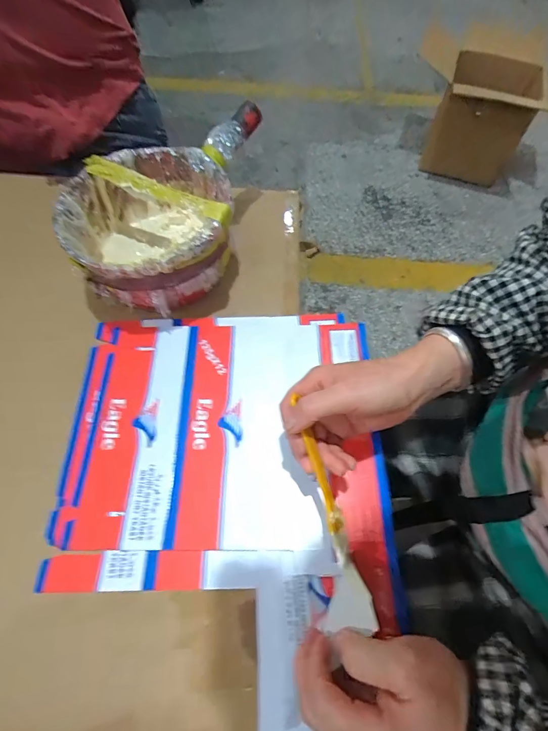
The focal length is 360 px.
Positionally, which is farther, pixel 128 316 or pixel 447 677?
pixel 128 316

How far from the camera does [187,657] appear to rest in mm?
283

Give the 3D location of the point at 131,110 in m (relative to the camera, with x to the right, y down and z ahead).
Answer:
(-0.259, -0.462, 0.659)

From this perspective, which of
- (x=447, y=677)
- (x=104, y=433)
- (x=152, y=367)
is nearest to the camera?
(x=447, y=677)

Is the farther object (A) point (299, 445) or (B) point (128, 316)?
(B) point (128, 316)

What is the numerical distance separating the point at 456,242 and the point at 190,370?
1.638 metres

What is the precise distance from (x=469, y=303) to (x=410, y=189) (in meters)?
1.810

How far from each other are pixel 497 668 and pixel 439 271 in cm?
158.6

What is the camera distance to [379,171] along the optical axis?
6.472 ft

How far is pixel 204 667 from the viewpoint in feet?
0.919

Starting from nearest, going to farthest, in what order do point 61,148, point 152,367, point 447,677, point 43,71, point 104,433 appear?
point 447,677 → point 104,433 → point 152,367 → point 43,71 → point 61,148

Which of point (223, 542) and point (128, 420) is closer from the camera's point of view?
point (223, 542)

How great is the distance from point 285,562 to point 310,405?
146 mm

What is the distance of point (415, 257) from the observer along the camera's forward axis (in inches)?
62.60

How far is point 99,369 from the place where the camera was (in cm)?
40.5

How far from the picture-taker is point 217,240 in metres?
0.387

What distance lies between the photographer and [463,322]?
29.5cm

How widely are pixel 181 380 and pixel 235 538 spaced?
0.171 meters

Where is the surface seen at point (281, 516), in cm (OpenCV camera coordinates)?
(0.7, 13.7, 32.9)

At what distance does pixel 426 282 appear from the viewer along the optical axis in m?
1.582

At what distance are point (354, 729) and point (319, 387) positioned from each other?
8.33 inches

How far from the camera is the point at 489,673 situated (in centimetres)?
22.7

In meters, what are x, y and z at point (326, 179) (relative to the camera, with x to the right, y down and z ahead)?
(0.272, -0.958, 1.876)
